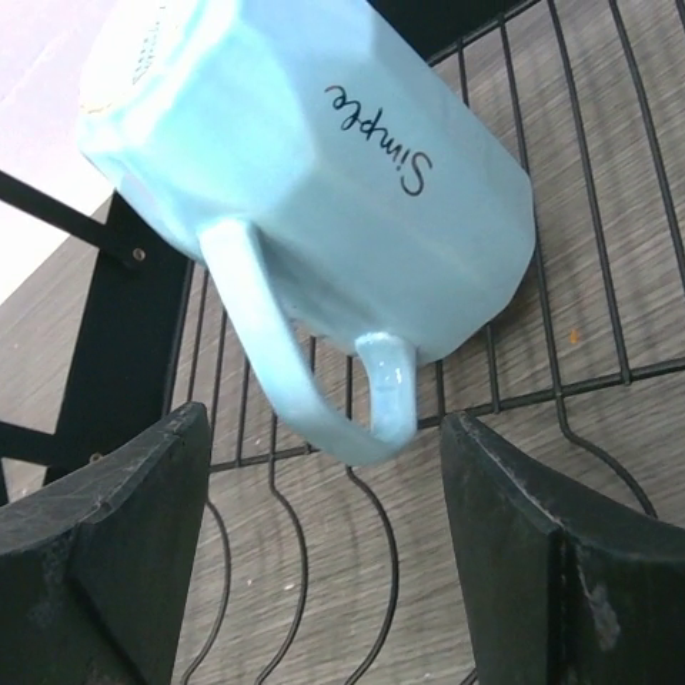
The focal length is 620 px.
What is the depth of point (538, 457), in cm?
18.5
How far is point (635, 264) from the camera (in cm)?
18.6
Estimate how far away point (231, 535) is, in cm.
25.8
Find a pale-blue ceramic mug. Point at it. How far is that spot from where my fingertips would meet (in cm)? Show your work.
Where the fingertips would meet: at (322, 425), depth ≈ 14.9 cm
Pale-blue ceramic mug: at (338, 157), depth ≈ 13.0 cm
Forward = object depth - fingertip depth = 13.0 - 14.9 = -1.9 cm
Right of the fingertips ≈ 0.4 cm
Down from the fingertips ≈ -5.9 cm
Straight-line distance = sqrt(forward^2 + right^2 + down^2) = sqrt((-1.9)^2 + 0.4^2 + (-5.9)^2) = 6.2 cm
